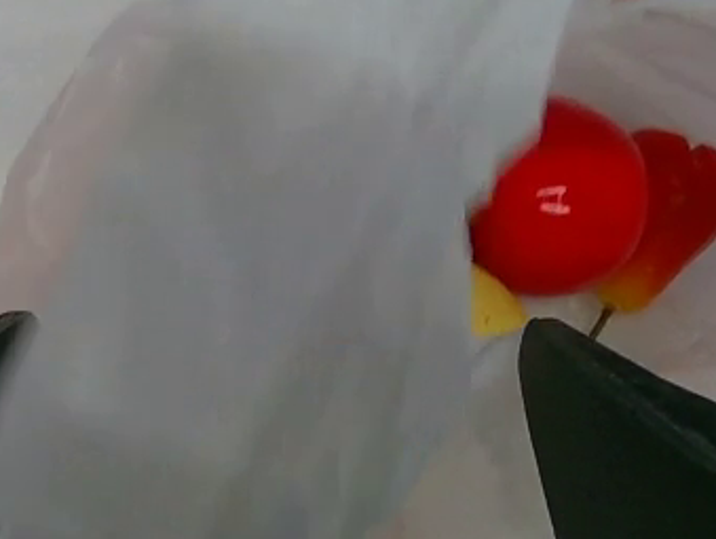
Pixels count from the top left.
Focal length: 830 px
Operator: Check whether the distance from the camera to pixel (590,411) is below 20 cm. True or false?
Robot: True
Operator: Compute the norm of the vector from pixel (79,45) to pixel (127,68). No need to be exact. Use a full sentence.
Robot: The distance of pixel (79,45) from pixel (127,68) is about 2 cm.
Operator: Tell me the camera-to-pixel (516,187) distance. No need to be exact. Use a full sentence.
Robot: The distance from the camera to pixel (516,187) is 27 cm.
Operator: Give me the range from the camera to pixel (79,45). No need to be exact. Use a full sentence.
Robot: From where the picture was taken, pixel (79,45) is about 30 cm away.
